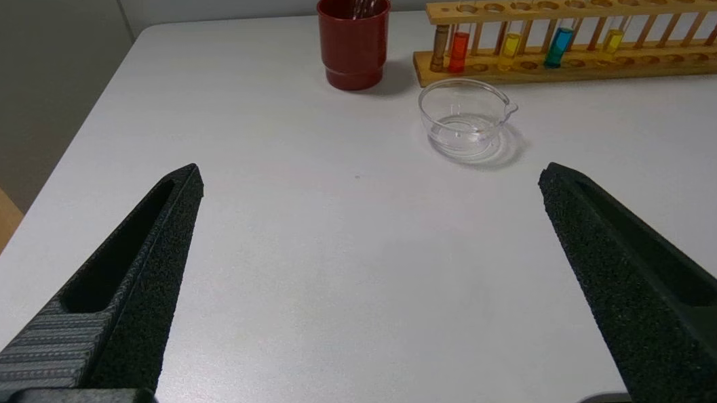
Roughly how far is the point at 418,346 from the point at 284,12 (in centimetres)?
56.2

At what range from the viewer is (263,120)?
1.570 feet

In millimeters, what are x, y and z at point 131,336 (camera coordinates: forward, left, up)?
(77, 41, -24)

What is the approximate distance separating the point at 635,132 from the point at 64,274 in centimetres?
54.8

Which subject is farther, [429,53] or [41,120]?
[41,120]

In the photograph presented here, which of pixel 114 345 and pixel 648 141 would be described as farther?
pixel 648 141

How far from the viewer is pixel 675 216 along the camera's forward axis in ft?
1.24

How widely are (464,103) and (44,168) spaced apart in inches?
34.30

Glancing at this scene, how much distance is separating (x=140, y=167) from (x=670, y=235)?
47.9 cm

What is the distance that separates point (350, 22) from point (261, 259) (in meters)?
0.26

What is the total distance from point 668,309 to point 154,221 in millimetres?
101

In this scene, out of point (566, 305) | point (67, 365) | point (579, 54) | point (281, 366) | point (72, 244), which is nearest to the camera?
point (67, 365)

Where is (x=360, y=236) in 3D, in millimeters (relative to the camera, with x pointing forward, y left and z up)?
(366, -1, -29)

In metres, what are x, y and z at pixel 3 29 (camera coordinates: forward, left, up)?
(0.651, 0.558, 0.271)

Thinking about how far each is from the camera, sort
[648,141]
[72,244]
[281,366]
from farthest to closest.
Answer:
[648,141]
[72,244]
[281,366]

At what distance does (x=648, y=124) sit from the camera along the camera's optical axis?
464mm

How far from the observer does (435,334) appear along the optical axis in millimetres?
306

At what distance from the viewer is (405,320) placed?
1.027 feet

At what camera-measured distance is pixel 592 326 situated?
309 millimetres

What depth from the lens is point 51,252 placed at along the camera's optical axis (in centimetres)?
35.5

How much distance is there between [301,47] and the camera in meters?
0.59

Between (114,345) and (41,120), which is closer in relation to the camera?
(114,345)

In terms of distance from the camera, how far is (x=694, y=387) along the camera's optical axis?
7.2 centimetres
